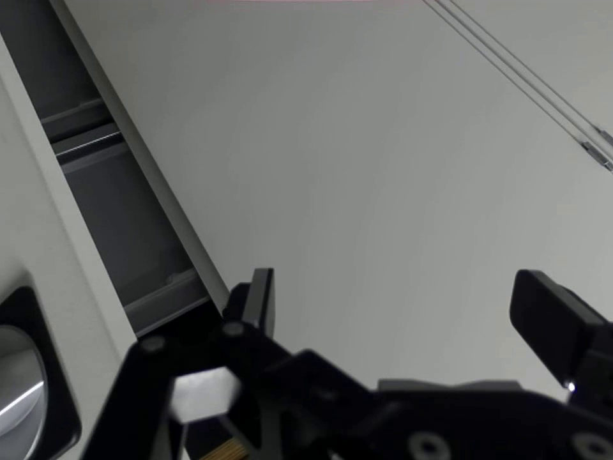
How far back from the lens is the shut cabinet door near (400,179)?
661 mm

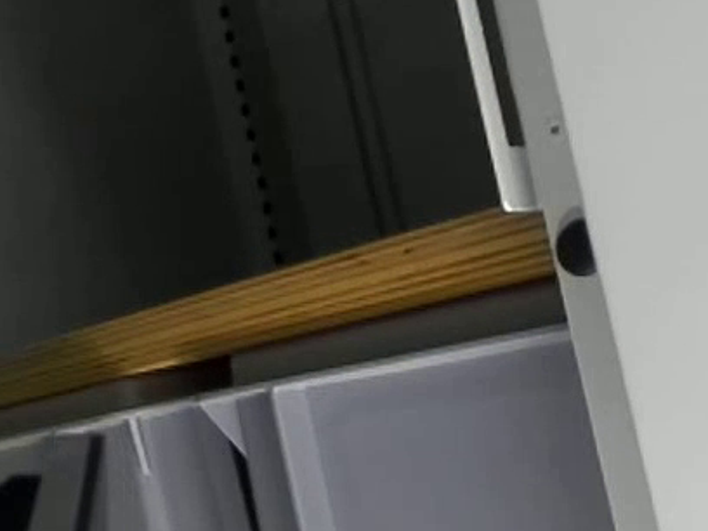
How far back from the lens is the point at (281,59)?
1238 mm

